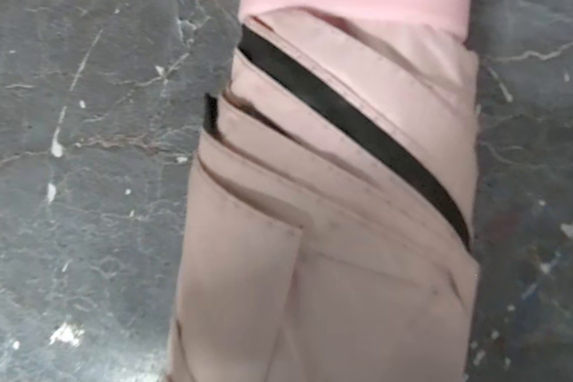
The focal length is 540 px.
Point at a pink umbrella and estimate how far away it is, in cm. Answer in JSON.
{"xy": [328, 271], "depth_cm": 9.9}
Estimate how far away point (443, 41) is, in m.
0.11
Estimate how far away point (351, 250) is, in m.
0.10
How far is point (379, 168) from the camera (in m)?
0.10
